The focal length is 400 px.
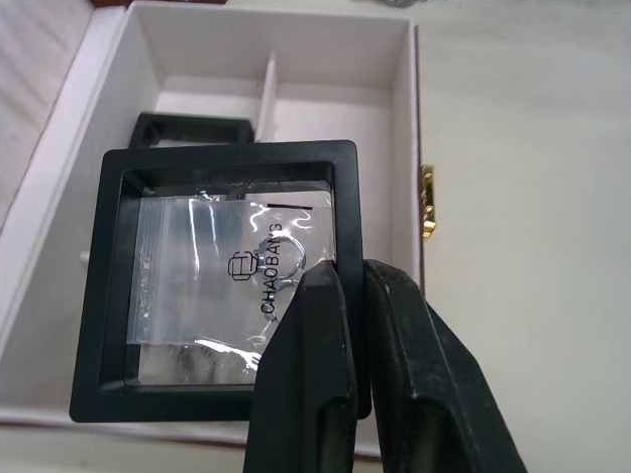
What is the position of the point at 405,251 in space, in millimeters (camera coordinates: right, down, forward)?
(40, 7, 180)

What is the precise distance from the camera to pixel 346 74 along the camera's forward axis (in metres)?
0.24

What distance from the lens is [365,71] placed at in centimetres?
24.1

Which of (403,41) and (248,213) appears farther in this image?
(403,41)

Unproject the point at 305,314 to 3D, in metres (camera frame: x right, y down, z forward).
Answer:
(-0.002, 0.014, 0.072)

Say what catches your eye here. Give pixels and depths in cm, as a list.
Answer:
- display case [229,269]: 10.5 cm

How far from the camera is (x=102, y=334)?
9.3cm

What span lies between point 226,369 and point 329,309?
0.04m

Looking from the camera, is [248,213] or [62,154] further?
[62,154]

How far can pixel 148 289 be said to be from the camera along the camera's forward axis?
10.4 cm

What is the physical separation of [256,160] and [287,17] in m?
0.15

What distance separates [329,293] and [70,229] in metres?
0.16

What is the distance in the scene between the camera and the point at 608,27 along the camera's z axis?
30.1 cm

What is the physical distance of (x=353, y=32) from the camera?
0.22 m

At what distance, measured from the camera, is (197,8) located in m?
0.22

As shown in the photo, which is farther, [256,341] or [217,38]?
[217,38]

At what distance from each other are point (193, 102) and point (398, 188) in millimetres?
148

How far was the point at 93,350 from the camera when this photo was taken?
0.09m
